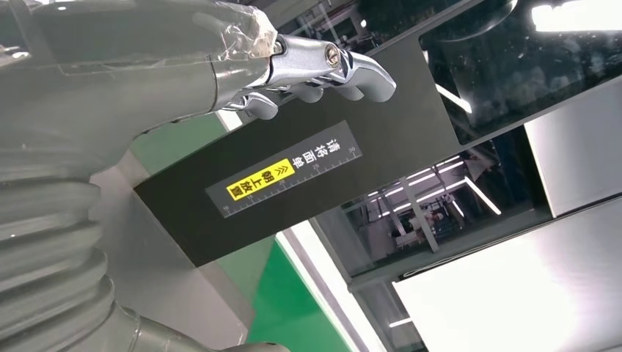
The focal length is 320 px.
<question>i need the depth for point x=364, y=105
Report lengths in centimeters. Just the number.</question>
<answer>34.0</answer>
